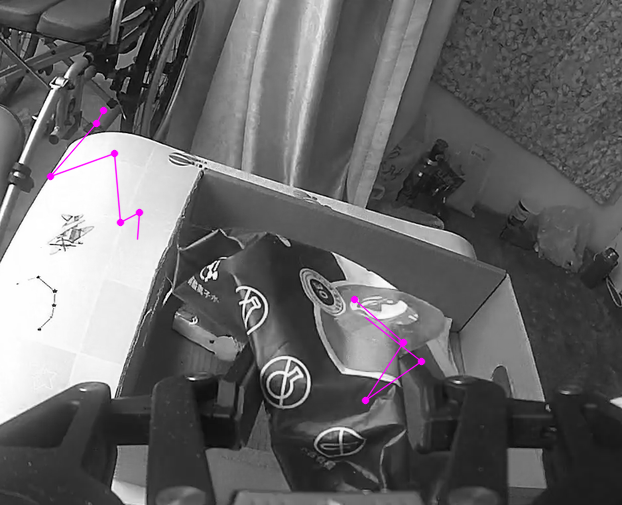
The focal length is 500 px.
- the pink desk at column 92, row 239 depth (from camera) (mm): 511
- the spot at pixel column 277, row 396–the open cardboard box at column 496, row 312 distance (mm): 491
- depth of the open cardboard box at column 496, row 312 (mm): 556
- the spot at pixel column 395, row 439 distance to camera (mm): 116
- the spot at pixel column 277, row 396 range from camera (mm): 123
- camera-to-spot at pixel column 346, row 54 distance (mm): 898
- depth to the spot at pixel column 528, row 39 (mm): 1411
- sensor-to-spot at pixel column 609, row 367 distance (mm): 1498
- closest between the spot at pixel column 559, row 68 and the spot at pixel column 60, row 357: spot at pixel column 60, row 357
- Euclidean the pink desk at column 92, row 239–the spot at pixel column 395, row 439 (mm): 479
